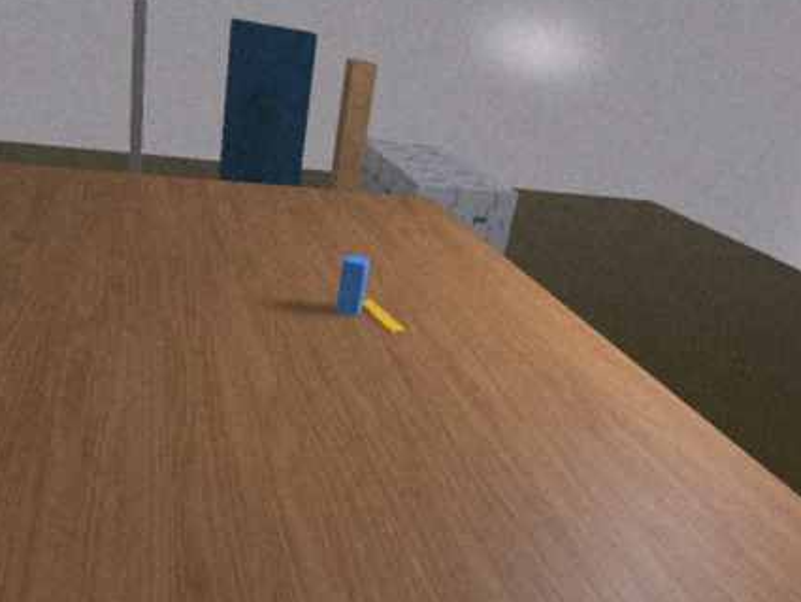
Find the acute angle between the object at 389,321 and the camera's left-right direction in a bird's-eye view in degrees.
59
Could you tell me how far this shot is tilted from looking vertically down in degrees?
67
